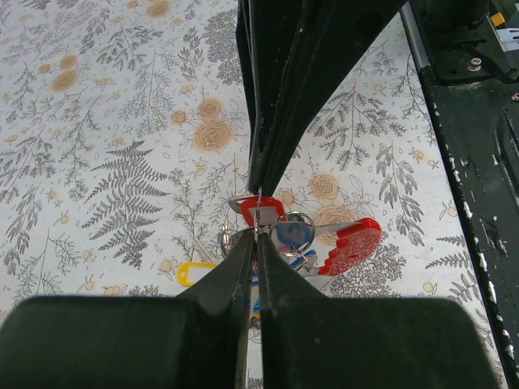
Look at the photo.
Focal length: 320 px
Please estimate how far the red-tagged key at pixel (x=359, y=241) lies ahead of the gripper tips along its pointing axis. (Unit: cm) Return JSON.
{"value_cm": 1.2}
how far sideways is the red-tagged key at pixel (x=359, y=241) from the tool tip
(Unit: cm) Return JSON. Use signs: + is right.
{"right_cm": 5.8}
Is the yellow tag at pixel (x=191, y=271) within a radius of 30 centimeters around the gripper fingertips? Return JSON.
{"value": true}
